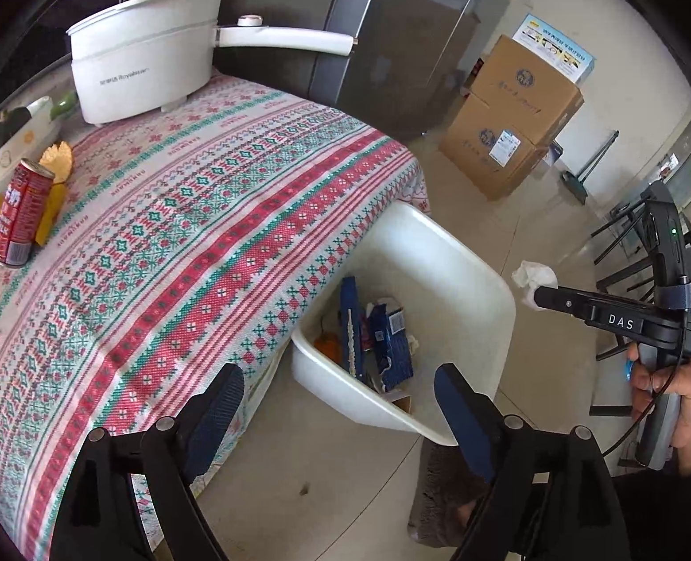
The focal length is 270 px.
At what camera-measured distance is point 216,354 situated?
137mm

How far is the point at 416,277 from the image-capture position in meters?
0.384

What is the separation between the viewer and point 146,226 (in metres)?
0.165

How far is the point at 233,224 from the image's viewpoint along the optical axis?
0.186 metres

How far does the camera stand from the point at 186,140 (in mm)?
224

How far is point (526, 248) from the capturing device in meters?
0.881

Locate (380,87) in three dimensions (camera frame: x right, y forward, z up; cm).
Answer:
(7.5, 47.1, 41.4)

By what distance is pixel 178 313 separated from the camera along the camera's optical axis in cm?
14.3

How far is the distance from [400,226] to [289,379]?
294 millimetres

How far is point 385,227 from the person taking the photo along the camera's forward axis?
0.347m

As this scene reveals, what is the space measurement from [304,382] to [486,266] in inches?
11.74

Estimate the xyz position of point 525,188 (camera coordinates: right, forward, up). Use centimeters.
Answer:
(98.9, 120.2, 51.8)

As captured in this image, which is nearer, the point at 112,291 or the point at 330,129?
the point at 112,291

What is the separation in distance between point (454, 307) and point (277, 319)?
29.6cm

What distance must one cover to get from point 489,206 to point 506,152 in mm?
229

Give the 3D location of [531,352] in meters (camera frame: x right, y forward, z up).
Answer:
(0.529, 0.621, -0.196)

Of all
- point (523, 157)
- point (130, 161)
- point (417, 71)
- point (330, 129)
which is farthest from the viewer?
point (523, 157)

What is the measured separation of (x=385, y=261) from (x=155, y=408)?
1.108ft

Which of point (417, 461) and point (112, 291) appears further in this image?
point (417, 461)

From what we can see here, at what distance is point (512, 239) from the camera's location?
867mm

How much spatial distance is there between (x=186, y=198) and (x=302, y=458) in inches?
15.75

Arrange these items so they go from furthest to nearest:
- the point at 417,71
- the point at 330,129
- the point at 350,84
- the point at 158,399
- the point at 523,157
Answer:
1. the point at 523,157
2. the point at 417,71
3. the point at 350,84
4. the point at 330,129
5. the point at 158,399

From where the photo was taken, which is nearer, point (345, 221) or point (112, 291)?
point (112, 291)
